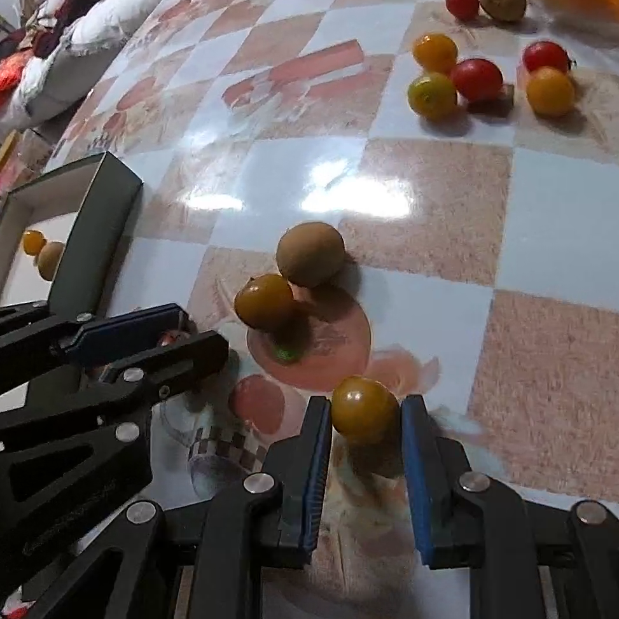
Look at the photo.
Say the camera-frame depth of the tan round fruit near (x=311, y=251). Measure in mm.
135
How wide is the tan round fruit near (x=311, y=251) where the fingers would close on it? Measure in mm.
25
